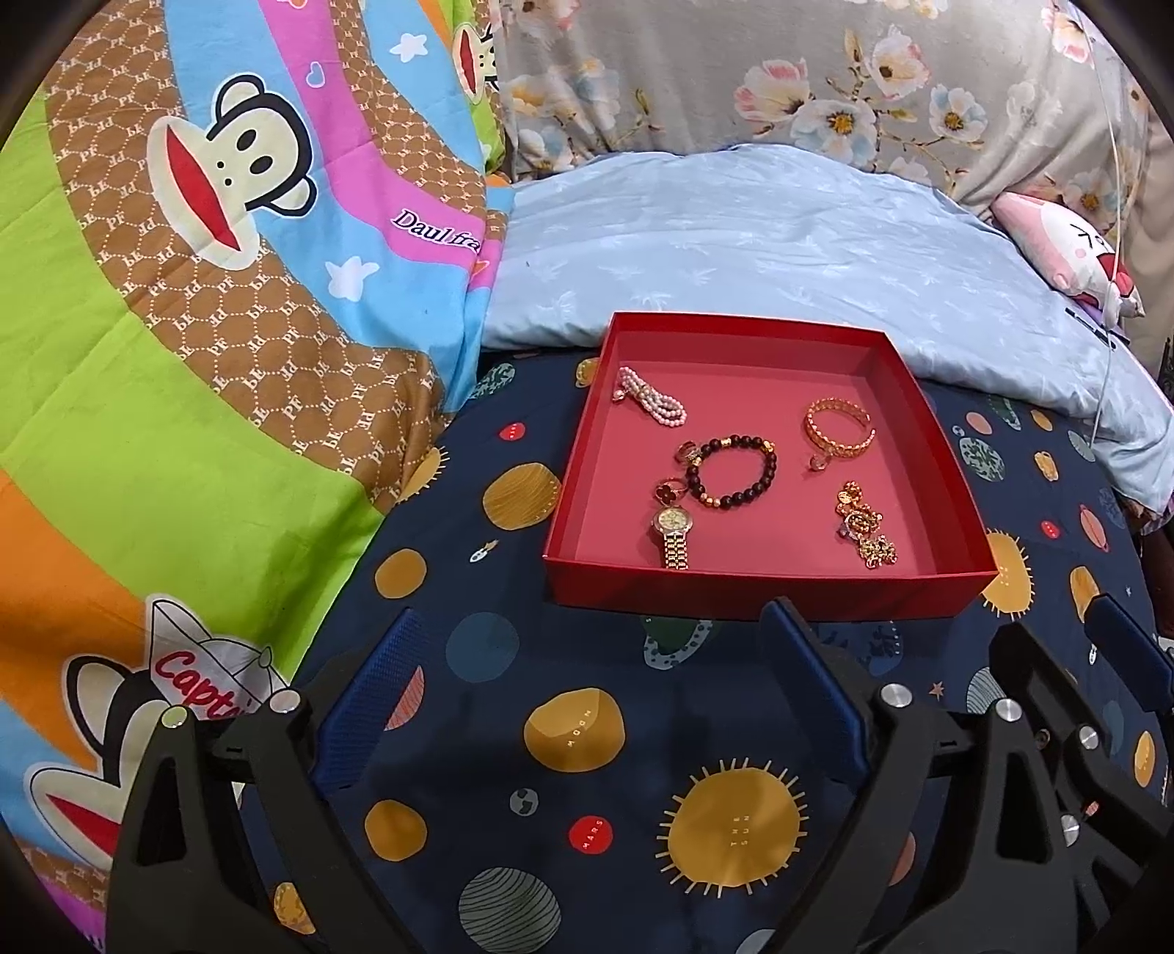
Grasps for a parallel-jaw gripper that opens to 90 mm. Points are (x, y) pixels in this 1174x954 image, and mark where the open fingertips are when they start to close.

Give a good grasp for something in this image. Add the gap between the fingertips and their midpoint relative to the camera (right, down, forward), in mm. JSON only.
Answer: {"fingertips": [[517, 770], [632, 689]], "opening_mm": 69, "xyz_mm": [-6, 120, 189]}

